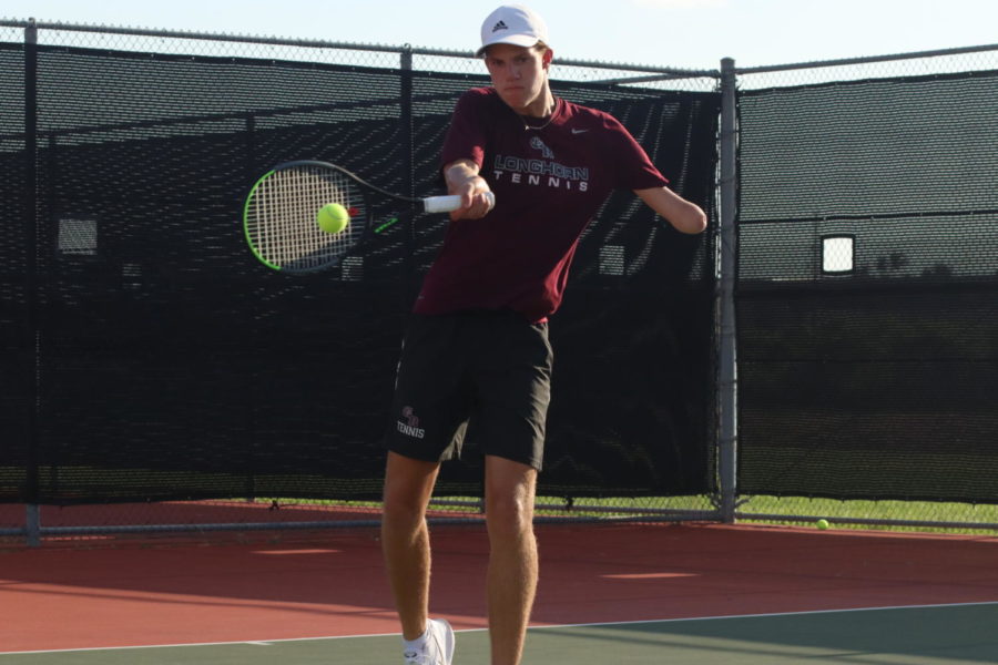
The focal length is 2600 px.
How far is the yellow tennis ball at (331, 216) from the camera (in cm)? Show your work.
Edge pixels: (316, 218), (350, 218)
Physical span ≈ 9.7 cm
Apparent span = 350 - 316 = 34 px
Depth = focal length × physical span / apparent span = 2600 × 9.7 / 34 = 741.8 cm
